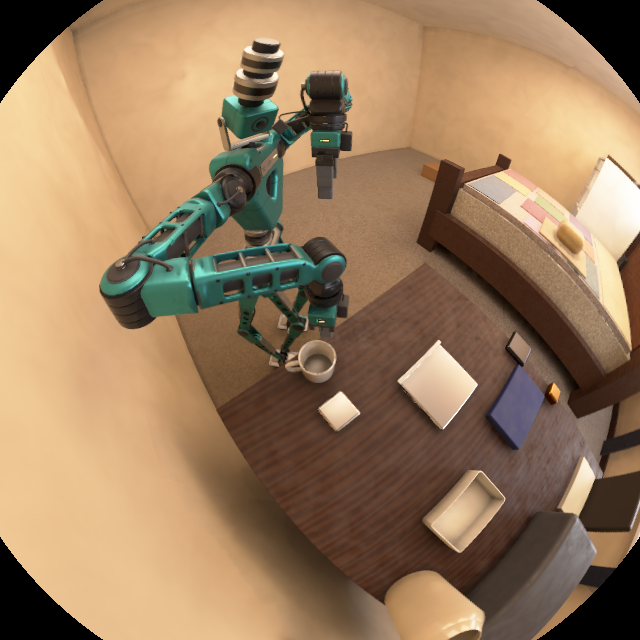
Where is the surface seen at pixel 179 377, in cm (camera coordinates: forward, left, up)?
(107.0, 75.5, -30.9)

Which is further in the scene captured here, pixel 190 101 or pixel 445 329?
pixel 190 101

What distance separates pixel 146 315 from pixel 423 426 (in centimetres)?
62.0

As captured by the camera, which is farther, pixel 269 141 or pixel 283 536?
pixel 283 536

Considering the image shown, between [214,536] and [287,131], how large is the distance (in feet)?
4.13

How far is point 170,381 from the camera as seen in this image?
925 millimetres

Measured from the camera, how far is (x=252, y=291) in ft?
1.01

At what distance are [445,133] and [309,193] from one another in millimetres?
3331

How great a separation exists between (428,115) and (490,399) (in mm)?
5257

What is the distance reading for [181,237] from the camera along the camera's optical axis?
31.7 cm

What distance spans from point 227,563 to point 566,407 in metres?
2.58

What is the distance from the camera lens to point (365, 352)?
2.038 ft

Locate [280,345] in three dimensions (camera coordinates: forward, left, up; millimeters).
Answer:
(1569, 270, -174)

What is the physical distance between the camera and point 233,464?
37.60 inches

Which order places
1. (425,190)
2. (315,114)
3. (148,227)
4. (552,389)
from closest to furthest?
1. (315,114)
2. (552,389)
3. (148,227)
4. (425,190)

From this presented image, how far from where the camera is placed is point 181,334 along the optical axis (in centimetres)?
161.2

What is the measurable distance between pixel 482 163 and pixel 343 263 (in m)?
4.82

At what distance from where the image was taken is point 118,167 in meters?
1.44

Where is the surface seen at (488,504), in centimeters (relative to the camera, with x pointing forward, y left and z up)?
(36.0, -44.5, -48.7)

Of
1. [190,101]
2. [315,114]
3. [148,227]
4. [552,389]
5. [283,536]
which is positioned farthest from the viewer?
[148,227]

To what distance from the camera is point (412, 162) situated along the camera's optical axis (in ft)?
11.00

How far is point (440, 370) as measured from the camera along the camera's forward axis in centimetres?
56.2

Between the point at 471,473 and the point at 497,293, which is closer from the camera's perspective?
the point at 471,473
